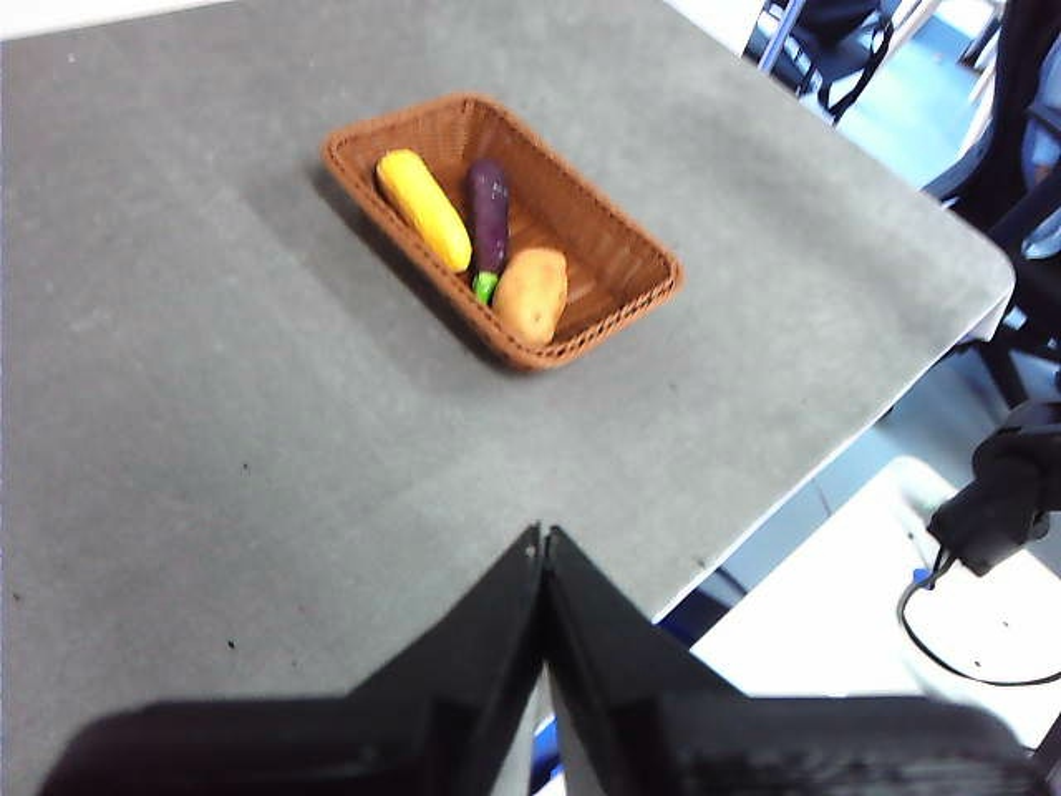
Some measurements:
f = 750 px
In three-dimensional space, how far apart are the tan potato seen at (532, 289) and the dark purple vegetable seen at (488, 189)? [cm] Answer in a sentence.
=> The segment joining the tan potato seen at (532, 289) and the dark purple vegetable seen at (488, 189) has a length of 13.7 cm.
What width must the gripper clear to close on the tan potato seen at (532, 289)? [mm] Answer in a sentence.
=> Side to side, the width of the tan potato seen at (532, 289) is about 55 mm.
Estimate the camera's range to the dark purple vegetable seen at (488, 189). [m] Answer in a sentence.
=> The camera is separated from the dark purple vegetable seen at (488, 189) by 0.681 m.
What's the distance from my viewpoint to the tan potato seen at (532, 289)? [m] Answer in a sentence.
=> The tan potato seen at (532, 289) is at a depth of 0.600 m.
